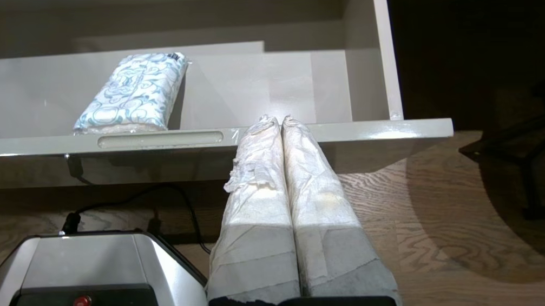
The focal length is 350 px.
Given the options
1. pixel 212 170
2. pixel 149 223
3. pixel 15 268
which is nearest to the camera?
pixel 212 170

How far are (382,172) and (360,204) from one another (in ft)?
0.335

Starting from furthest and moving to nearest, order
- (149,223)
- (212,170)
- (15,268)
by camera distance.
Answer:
1. (149,223)
2. (15,268)
3. (212,170)

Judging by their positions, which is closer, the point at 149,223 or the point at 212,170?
the point at 212,170

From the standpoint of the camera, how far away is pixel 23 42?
55.5 centimetres

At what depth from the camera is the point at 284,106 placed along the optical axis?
0.546 m

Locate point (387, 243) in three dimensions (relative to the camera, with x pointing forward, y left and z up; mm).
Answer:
(876, -281, -224)

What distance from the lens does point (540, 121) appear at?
0.706 meters

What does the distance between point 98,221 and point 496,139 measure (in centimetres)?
98.8

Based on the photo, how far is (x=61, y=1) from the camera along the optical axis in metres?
0.538

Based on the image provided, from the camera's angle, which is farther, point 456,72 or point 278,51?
point 456,72

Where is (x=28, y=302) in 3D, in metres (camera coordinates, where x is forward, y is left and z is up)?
(0.604, 0.446, -0.275)

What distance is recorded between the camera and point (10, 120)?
52.6 cm

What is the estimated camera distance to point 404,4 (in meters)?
1.031

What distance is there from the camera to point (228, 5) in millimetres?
584

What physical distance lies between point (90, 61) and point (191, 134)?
34.0cm

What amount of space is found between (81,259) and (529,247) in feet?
3.364

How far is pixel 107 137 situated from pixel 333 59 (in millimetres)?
376

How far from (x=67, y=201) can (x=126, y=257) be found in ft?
1.262

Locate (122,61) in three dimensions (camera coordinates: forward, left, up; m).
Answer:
(0.523, 0.234, 0.142)

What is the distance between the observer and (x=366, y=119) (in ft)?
1.538

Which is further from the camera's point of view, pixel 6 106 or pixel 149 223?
pixel 149 223

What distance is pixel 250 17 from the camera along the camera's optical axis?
1.907 feet
